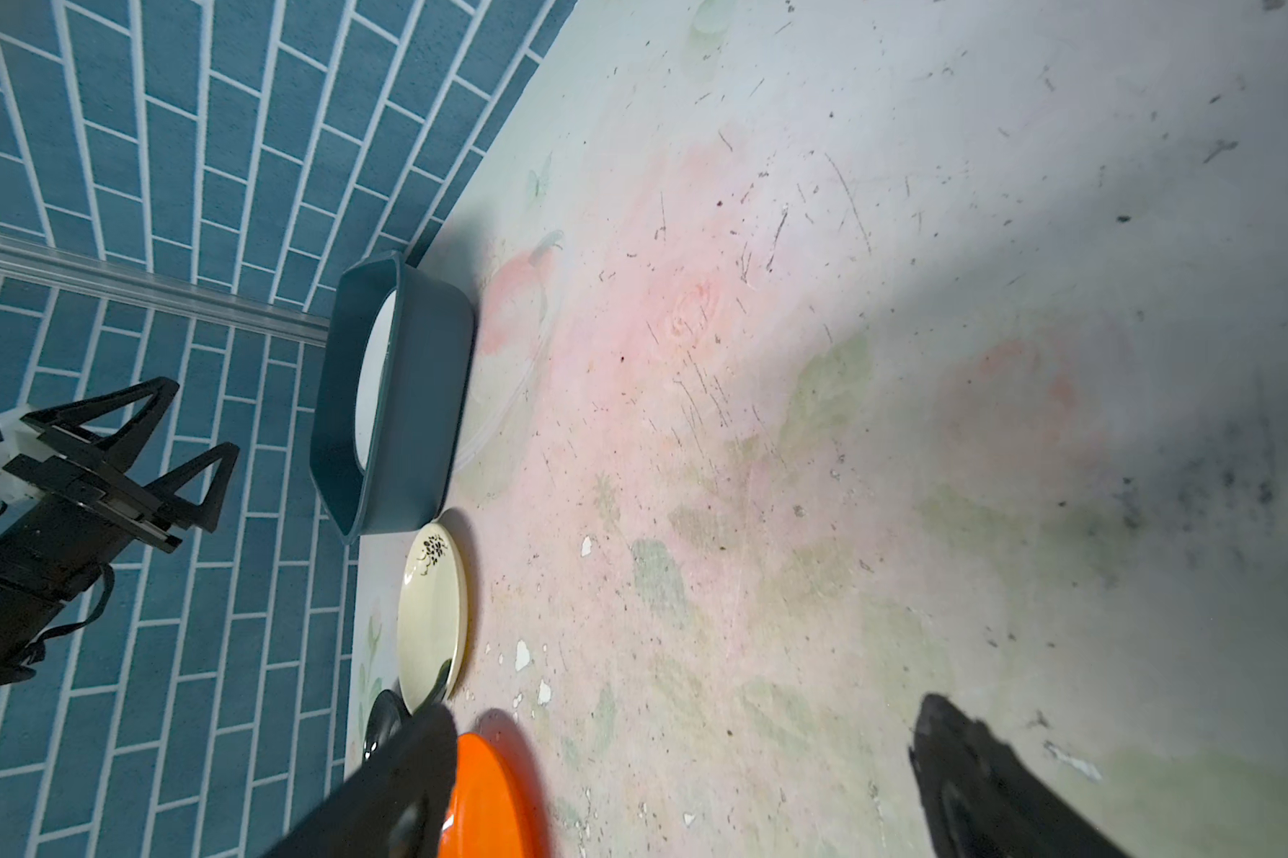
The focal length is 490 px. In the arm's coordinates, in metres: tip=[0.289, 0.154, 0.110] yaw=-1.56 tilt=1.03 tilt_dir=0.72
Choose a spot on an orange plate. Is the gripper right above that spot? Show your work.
Orange plate: at (489, 820)
Spot straight below the gripper: (895, 660)
Error right in the image ~ -0.281 m
Error up in the image ~ -0.123 m
Image right, in the arm's axes = (cos(yaw), sin(yaw)) = (cos(-1.56), sin(-1.56)) = (0.011, -1.000)
Image up, in the arm's axes = (-sin(yaw), cos(yaw)) = (1.000, 0.011)
Move = error right * image right + error up * image up = -0.281 * (0.011, -1.000) + (-0.123) * (1.000, 0.011) = (-0.126, 0.280) m
Target = tip + move = (0.289, 0.154) + (-0.126, 0.280) = (0.163, 0.434) m
Length of the move = sqrt((-0.126)**2 + 0.280**2) = 0.307 m
Lined up (within 0.02 m)? 0.307 >= 0.02, so no
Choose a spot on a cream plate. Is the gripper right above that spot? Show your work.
Cream plate: at (431, 619)
Spot straight below the gripper: (895, 660)
Error right in the image ~ -0.422 m
Error up in the image ~ -0.010 m (as if seen from straight overhead; perspective puts the point's pixel above the landing spot)
Image right, in the arm's axes = (cos(yaw), sin(yaw)) = (cos(-1.56), sin(-1.56)) = (0.011, -1.000)
Image up, in the arm's axes = (-sin(yaw), cos(yaw)) = (1.000, 0.011)
Move = error right * image right + error up * image up = -0.422 * (0.011, -1.000) + (-0.010) * (1.000, 0.011) = (-0.015, 0.422) m
Target = tip + move = (0.289, 0.154) + (-0.015, 0.422) = (0.274, 0.576) m
Length of the move = sqrt((-0.015)**2 + 0.422**2) = 0.422 m
Lined up (within 0.02 m)? 0.422 >= 0.02, so no
